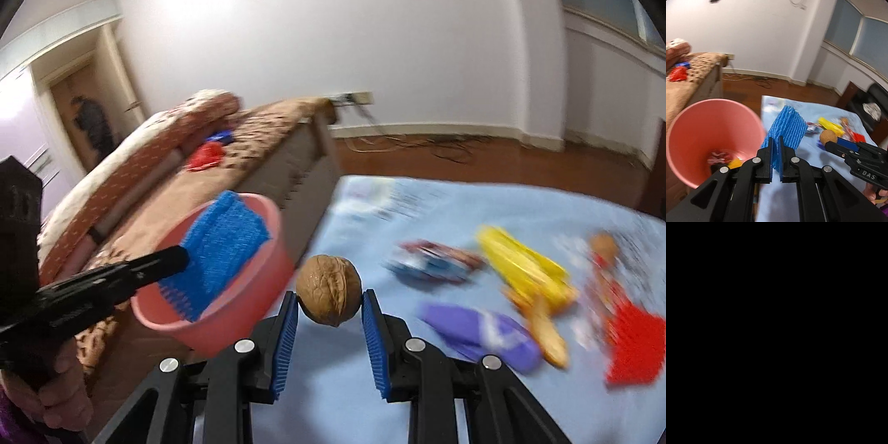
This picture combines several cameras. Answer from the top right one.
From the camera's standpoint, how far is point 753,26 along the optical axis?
1094mm

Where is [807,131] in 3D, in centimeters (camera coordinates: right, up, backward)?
(8.5, -5.5, -27.6)

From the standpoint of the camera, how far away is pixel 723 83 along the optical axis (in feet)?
4.111

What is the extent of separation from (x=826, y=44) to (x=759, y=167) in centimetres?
210.6

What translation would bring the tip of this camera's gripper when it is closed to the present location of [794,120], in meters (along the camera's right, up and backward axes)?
(0.027, 0.024, -0.018)

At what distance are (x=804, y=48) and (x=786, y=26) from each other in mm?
441

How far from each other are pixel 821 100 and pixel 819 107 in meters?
1.387

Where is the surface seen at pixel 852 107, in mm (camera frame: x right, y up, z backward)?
(956, 52, -1083)

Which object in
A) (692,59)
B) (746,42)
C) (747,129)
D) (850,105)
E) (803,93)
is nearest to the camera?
(747,129)

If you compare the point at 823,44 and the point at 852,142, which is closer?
the point at 852,142

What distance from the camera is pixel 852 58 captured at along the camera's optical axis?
1617mm

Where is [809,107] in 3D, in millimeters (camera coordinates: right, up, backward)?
(122, 12, -384)

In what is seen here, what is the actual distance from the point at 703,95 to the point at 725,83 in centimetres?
91.5

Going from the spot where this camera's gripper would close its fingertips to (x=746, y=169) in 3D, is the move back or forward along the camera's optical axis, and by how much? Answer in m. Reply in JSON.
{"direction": "back", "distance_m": 0.064}

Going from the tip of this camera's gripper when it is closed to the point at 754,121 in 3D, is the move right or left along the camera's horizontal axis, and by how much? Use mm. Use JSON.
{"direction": "left", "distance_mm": 51}

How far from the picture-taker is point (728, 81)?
1.306 meters

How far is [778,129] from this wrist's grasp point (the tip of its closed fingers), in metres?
0.015

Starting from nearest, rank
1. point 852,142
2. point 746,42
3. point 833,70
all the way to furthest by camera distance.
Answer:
point 852,142 → point 746,42 → point 833,70

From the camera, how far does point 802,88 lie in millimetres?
1761

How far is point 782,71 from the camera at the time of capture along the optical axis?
1.681 m

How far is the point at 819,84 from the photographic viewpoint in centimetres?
210.7

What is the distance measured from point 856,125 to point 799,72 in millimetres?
1414

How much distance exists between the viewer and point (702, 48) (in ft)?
3.520

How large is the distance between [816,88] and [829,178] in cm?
212.8

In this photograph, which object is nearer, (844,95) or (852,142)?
(852,142)

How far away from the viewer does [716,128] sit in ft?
0.914

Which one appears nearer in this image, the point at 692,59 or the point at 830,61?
the point at 692,59
